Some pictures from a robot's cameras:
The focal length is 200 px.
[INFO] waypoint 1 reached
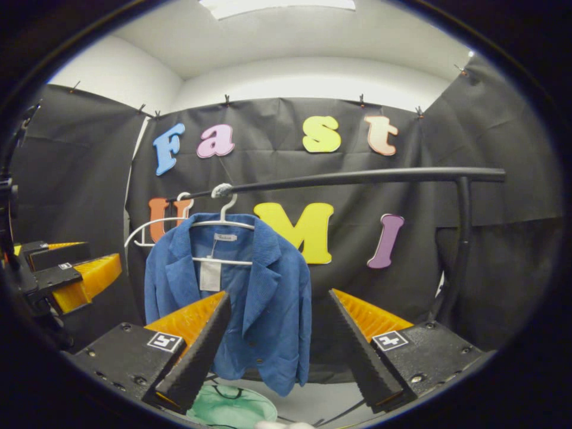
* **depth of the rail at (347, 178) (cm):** 23.1
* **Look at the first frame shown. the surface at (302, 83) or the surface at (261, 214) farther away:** surface at (302, 83)
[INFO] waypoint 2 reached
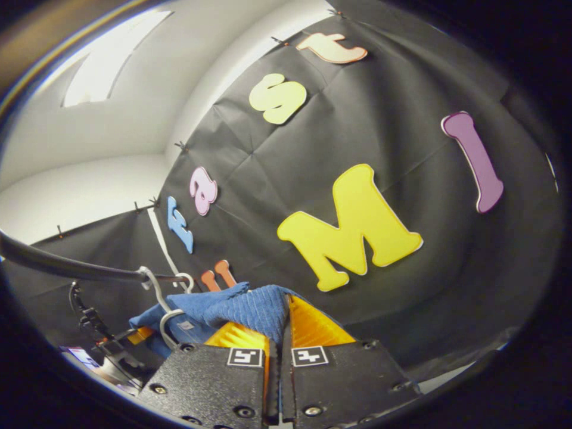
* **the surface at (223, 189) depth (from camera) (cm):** 74.2
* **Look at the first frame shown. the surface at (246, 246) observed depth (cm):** 40.3
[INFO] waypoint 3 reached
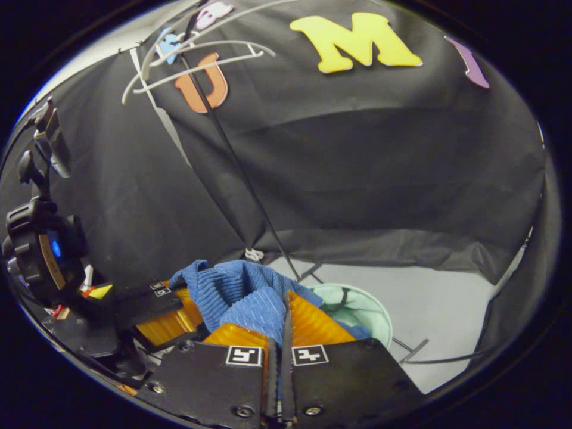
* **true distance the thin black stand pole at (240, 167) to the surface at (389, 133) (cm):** 53.3
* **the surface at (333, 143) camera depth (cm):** 60.7
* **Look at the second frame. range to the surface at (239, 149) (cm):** 67.8
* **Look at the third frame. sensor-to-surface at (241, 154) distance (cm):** 78.0
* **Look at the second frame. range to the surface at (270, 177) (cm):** 61.5
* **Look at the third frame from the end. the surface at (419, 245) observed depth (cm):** 74.6
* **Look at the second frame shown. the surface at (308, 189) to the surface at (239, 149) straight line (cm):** 34.1
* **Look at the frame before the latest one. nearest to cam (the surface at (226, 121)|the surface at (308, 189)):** surface at (308, 189)
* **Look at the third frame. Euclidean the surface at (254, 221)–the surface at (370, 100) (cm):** 93.7
